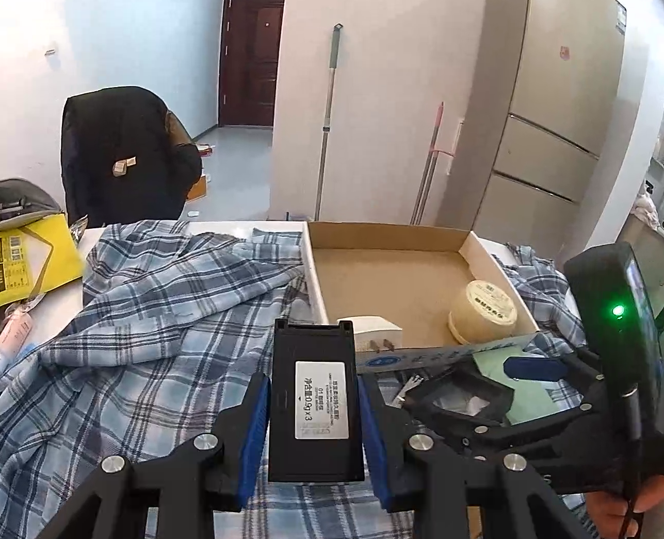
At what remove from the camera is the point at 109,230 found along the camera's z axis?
0.376 metres

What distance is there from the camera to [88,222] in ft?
3.634

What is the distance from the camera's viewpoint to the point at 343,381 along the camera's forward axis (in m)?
0.114

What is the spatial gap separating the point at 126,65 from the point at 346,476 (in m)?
2.677

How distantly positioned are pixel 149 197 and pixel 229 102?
3.209 metres

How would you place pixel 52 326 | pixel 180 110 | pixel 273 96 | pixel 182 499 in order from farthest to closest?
pixel 273 96
pixel 180 110
pixel 52 326
pixel 182 499

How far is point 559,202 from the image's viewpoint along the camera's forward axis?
1120mm

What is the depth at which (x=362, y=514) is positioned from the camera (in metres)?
0.167

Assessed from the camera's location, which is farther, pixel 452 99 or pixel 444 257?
pixel 452 99

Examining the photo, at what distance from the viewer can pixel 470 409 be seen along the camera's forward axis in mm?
237

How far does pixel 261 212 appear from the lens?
2.028 metres

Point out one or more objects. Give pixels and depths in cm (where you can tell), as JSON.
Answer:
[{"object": "white desk", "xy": [91, 241]}, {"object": "white label", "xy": [313, 391], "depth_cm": 11.0}]

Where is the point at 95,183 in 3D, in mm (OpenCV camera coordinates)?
(-987, -395, 1033)

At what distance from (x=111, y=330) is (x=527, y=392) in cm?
38.6

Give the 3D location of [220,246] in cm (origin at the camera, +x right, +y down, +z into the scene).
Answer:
(-13.8, -3.1, 37.6)

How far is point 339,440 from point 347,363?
0.104 ft

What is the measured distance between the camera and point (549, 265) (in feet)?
1.447

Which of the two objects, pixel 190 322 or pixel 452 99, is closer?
pixel 190 322
